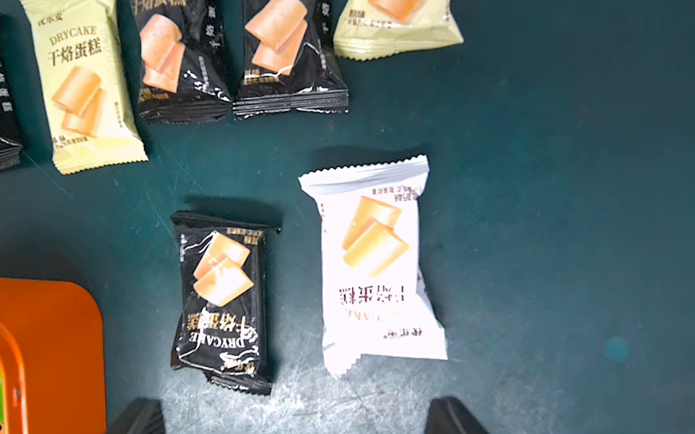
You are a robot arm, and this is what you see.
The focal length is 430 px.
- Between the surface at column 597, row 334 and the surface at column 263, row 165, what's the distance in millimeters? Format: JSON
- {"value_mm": 162}
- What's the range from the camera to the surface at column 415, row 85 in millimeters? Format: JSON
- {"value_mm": 202}
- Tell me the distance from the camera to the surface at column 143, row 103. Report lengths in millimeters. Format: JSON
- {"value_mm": 197}
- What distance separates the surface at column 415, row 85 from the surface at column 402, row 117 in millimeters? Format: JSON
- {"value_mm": 15}
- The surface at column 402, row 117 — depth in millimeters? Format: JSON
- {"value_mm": 204}
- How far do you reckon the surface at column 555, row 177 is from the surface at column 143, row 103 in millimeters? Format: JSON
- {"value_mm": 192}
